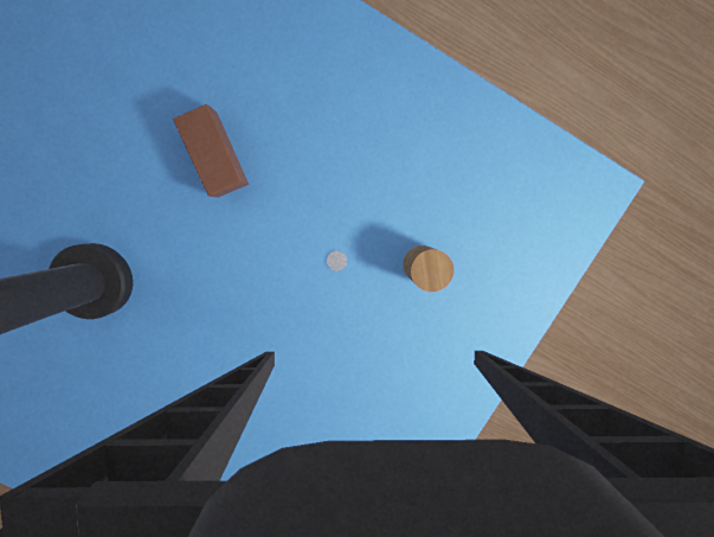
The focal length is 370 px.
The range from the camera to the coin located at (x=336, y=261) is 17.9 in.
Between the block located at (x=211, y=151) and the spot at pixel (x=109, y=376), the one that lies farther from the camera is the spot at pixel (x=109, y=376).
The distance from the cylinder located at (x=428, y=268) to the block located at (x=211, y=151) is 10.5 in.
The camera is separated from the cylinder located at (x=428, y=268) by 15.9 in.
